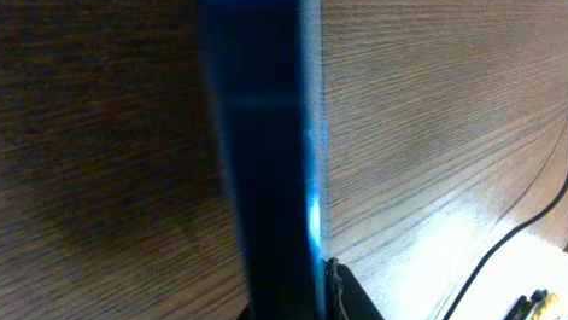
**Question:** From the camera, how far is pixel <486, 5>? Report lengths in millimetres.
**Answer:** About 162 millimetres from the camera.

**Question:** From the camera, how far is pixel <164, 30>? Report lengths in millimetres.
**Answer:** About 78 millimetres from the camera.

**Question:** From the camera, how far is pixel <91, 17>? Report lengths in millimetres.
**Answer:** About 69 millimetres from the camera.

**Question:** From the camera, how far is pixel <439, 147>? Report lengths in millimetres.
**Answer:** About 182 millimetres from the camera.

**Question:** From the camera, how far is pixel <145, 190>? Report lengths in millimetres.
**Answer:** About 89 millimetres from the camera.

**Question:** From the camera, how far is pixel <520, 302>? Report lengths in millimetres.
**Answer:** About 557 millimetres from the camera.

